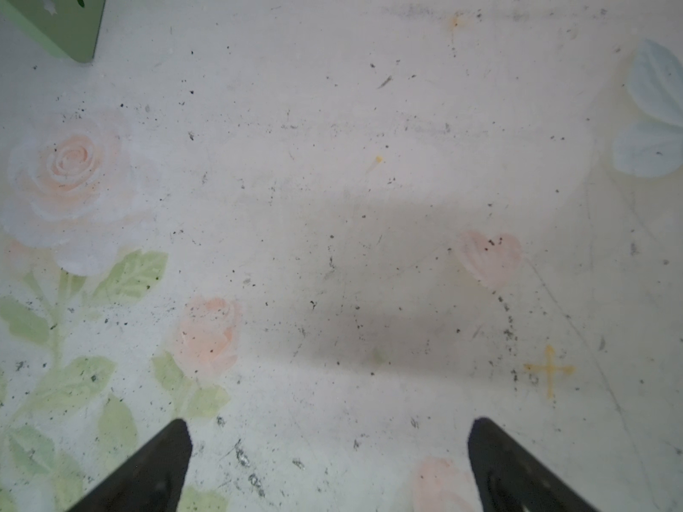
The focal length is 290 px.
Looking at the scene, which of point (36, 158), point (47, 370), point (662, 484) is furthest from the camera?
point (36, 158)

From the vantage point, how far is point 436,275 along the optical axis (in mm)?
173

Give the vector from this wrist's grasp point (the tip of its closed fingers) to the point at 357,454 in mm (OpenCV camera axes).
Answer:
(14, 50, 66)

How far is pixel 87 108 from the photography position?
0.202m

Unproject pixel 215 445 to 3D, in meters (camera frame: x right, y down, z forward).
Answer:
(-0.074, 0.105, 0.161)

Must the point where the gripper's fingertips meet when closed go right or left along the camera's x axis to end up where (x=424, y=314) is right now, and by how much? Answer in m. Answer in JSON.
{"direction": "right", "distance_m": 0.054}

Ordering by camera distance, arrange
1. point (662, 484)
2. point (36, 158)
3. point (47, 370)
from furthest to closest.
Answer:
point (36, 158) > point (47, 370) > point (662, 484)

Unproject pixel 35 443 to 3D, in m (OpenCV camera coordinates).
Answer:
(-0.192, 0.109, 0.165)

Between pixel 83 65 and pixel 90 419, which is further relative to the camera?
pixel 83 65

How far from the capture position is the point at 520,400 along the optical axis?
16.0cm

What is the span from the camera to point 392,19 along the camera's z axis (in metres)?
0.204

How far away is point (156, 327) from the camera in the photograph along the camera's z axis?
174 millimetres

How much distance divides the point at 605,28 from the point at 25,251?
15.87 inches

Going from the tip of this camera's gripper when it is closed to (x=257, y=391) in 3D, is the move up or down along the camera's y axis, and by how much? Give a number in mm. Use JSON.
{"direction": "down", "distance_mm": 21}

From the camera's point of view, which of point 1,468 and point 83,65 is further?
point 83,65

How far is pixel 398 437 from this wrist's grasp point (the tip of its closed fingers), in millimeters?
87

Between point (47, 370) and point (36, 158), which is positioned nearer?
point (47, 370)

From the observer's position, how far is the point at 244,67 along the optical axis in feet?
0.664

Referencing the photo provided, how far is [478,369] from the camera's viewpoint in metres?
0.163

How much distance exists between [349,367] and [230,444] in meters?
0.082

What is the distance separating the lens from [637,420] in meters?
0.156

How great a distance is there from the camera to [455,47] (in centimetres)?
19.8

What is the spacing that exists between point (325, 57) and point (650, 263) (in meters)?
0.229

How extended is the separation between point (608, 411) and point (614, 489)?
0.119 feet

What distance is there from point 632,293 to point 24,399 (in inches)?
14.63

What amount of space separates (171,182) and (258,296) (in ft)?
0.312

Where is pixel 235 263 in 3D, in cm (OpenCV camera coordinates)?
(-6.8, 0.5, 17.9)
